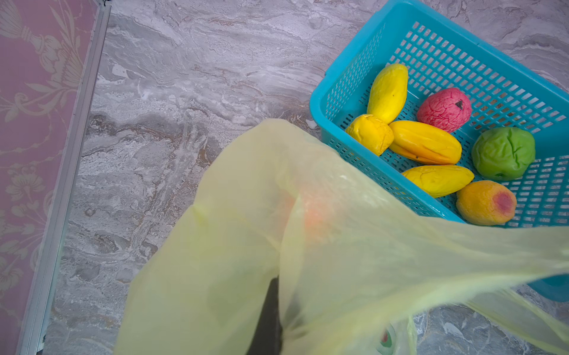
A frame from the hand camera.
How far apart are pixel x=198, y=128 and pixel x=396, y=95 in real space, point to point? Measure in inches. 13.0
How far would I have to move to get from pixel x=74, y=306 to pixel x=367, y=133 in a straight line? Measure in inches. 17.9
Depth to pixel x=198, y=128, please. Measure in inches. 13.4
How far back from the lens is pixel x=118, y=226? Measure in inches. 11.5
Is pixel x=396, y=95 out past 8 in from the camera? yes
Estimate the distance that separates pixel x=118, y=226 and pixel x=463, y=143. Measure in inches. 23.3
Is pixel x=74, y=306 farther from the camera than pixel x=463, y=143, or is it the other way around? pixel x=463, y=143
